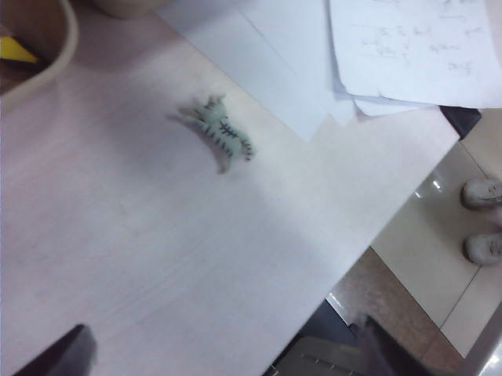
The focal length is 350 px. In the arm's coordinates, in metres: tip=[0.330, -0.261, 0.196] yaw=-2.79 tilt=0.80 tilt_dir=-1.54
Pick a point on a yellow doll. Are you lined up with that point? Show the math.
Yellow doll: pixel (16, 51)
Spot straight below the gripper: (169, 296)
Gap right in the picture ~ -0.109 m
Gap up in the picture ~ 0.149 m
Picture right, in the arm's axes = (cos(yaw), sin(yaw)) = (cos(-2.79), sin(-2.79)) = (-0.939, -0.344)
Picture up, in the arm's axes = (-sin(yaw), cos(yaw)) = (0.344, -0.939)
Move = gap right * picture right + gap up * picture up = -0.109 * (-0.939, -0.344) + 0.149 * (0.344, -0.939) = (0.154, -0.102) m
New position = tip + move = (0.330, -0.261) + (0.154, -0.102) = (0.484, -0.363) m
Length of the move = sqrt(0.154**2 + (-0.102)**2) = 0.185 m
Lined up (within 0.02 m)? 0.185 >= 0.02, so no
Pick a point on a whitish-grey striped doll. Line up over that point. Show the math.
Whitish-grey striped doll: pixel (220, 133)
Spot straight below the gripper: (169, 296)
Gap right in the picture ~ 0.026 m
Gap up in the picture ~ 0.118 m
Picture right, in the arm's axes = (cos(yaw), sin(yaw)) = (cos(-2.79), sin(-2.79)) = (-0.939, -0.344)
Picture up, in the arm's axes = (-sin(yaw), cos(yaw)) = (0.344, -0.939)
Move = gap right * picture right + gap up * picture up = 0.026 * (-0.939, -0.344) + 0.118 * (0.344, -0.939) = (0.016, -0.120) m
New position = tip + move = (0.330, -0.261) + (0.016, -0.120) = (0.346, -0.381) m
Length of the move = sqrt(0.016**2 + (-0.120)**2) = 0.121 m
Lined up before the move (within 0.02 m)? 0.121 >= 0.02, so no
